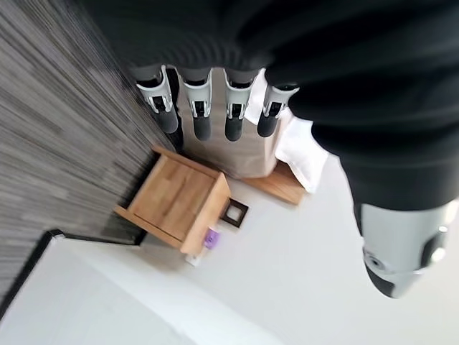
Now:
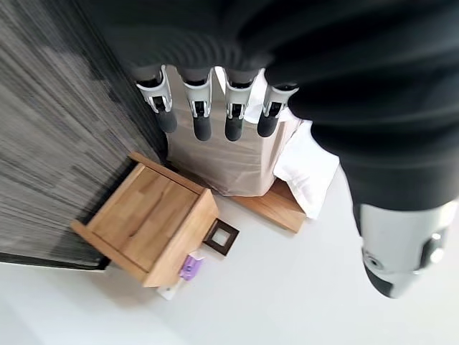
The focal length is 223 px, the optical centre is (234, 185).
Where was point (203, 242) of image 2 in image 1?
[219, 218]
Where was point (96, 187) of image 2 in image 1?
[130, 177]
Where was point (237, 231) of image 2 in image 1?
[247, 207]
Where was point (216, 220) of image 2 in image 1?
[229, 199]
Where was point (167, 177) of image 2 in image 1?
[186, 165]
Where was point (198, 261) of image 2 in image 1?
[217, 234]
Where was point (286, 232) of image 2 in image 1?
[288, 205]
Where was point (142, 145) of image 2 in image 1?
[162, 139]
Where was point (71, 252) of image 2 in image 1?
[114, 232]
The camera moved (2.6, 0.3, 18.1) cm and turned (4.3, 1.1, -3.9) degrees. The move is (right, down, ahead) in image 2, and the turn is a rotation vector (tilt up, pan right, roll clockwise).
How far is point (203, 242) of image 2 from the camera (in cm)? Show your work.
Match in image 1: (219, 218)
Lens distortion: small
Without the rotation = (219, 218) rotated by (-4.3, -1.1, 3.9) degrees = (212, 234)
Disparity in x = 212 − 203 = 9 px, too small to triangulate
Depth ≈ 105.7 cm
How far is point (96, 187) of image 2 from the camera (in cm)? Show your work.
Match in image 1: (130, 177)
Lens distortion: small
Without the rotation = (130, 177) rotated by (-4.3, -1.1, 3.9) degrees = (125, 186)
Disparity in x = 125 − 96 = 29 px
Pixels from centre = 125 − 234 = -109 px
Depth = (focal length × move right − pixels from centre × move ahead) ÷ disparity = (223 × 2.6 − (-109) × 18.1) ÷ 29 = (579.8 − (-1972.9)) ÷ 29 = 2552.7 ÷ 29 = 88.0 cm
